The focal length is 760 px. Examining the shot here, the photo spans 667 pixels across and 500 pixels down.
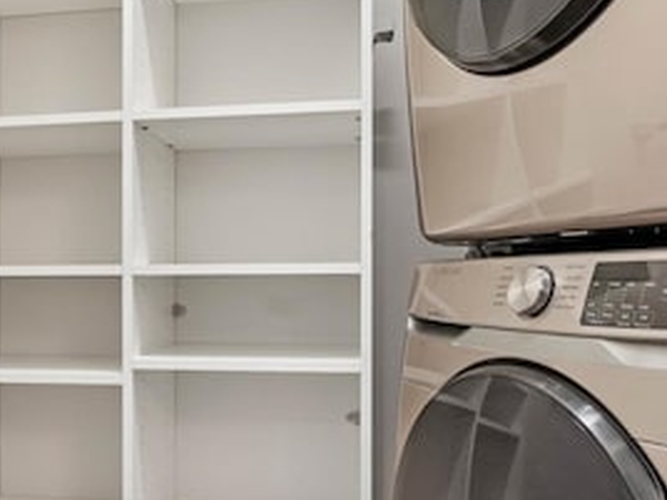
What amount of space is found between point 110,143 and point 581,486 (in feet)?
3.97

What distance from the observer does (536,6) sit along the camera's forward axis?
2.67 ft

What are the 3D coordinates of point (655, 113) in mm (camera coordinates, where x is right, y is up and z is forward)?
(262, 113, 697)

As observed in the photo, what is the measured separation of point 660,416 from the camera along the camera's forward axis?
25.7 inches

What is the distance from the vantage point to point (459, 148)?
974 mm

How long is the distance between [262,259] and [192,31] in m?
0.55

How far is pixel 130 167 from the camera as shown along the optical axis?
4.44 ft

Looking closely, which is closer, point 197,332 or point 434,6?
point 434,6

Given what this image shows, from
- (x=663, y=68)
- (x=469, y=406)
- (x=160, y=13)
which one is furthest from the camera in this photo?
(x=160, y=13)

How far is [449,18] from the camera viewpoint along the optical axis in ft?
3.20

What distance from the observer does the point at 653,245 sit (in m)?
0.77

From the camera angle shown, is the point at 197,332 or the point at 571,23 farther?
the point at 197,332

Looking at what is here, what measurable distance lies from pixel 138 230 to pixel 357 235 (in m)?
0.53

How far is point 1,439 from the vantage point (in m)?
1.70

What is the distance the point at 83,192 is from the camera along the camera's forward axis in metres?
1.72

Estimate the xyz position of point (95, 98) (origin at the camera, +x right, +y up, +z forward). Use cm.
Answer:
(-56, 36, 174)

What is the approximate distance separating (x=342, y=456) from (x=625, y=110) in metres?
1.16

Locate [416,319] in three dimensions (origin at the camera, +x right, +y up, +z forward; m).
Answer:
(0.11, -0.10, 1.07)

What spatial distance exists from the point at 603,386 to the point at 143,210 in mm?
946

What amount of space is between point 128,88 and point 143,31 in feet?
0.43

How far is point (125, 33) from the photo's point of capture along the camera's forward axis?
1.35 m

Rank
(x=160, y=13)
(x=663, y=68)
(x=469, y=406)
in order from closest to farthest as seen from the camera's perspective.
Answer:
(x=663, y=68), (x=469, y=406), (x=160, y=13)

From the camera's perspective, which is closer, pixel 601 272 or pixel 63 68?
pixel 601 272
